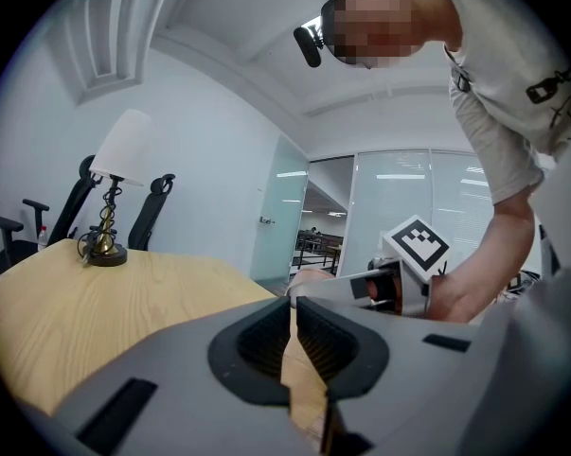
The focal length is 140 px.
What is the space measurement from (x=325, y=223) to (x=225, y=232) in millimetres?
3268

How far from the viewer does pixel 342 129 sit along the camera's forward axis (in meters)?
2.15

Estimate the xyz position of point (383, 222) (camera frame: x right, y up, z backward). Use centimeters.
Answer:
(127.0, 6.8, -162.4)

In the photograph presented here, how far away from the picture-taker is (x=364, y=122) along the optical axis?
1902mm

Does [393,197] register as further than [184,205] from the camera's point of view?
Yes

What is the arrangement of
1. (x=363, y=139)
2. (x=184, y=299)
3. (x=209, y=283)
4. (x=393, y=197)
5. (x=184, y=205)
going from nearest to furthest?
(x=184, y=299), (x=209, y=283), (x=184, y=205), (x=393, y=197), (x=363, y=139)

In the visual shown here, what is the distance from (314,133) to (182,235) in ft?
9.21

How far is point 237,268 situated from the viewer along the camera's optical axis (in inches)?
69.24

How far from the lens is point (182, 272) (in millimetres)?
336

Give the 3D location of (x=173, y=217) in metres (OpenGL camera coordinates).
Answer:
(-1.078, 0.105, -1.188)

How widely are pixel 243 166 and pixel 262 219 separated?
726 millimetres

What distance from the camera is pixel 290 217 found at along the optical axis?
2340 millimetres

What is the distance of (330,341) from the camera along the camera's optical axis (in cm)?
6.7

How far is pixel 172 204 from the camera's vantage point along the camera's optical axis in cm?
116.8

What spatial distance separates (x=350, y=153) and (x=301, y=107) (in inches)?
55.09

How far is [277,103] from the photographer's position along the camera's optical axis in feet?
6.62

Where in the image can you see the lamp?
(109, 196)
